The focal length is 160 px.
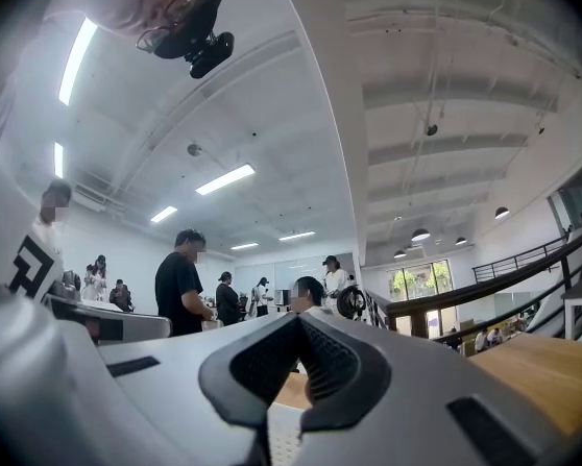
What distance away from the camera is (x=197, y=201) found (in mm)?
4282

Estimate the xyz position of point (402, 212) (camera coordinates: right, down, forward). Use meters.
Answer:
(4.148, -0.791, 5.087)

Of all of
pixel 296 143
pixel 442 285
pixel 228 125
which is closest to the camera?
pixel 228 125

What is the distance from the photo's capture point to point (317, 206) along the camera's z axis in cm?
492.2

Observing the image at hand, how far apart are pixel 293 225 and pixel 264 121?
4.206 m

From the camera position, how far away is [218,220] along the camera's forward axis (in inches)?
212.09

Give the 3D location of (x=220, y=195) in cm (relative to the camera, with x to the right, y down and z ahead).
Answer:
(-193.1, -102.6, 407.1)

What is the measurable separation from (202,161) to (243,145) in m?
0.997

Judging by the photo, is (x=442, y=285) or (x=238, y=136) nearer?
(x=238, y=136)

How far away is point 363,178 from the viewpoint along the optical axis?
148.1cm

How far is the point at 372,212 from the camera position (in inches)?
204.83

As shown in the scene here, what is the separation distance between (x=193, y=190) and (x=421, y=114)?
215.03 inches

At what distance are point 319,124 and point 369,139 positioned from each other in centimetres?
118.5

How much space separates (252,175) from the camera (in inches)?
137.65

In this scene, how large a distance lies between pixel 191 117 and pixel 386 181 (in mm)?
4740

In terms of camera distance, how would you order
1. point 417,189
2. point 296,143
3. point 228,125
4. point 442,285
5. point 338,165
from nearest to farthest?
point 228,125
point 296,143
point 338,165
point 417,189
point 442,285

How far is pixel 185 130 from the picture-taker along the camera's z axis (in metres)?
2.194

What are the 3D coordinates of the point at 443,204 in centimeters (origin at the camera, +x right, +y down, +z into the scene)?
(576.9, -108.6, 442.3)

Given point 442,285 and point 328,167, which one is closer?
point 328,167

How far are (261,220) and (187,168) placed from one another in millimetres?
3012

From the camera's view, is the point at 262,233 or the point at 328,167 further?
the point at 262,233

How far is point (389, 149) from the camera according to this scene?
115.17 inches

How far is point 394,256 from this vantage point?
5660 mm
